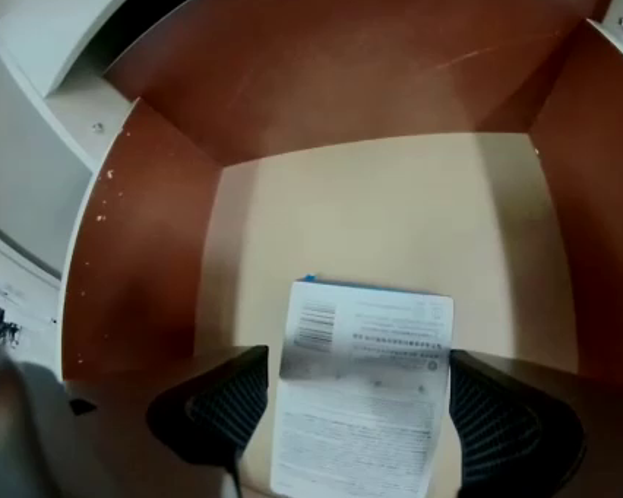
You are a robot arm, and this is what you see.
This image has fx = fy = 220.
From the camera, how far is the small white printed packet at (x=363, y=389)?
About 7.9 cm.
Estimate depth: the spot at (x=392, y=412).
That's 7.6 cm.
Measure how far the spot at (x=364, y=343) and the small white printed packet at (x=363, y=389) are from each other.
Approximately 2.0 cm.
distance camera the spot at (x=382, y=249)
Roughly 12.9 cm from the viewpoint.
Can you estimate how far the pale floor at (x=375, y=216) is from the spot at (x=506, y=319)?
It's about 10.2 cm.
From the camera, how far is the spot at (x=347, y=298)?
8.8 cm from the camera.
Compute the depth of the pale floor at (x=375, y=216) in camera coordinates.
About 13.4 cm from the camera.
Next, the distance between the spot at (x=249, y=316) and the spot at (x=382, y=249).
About 10.6 cm apart.
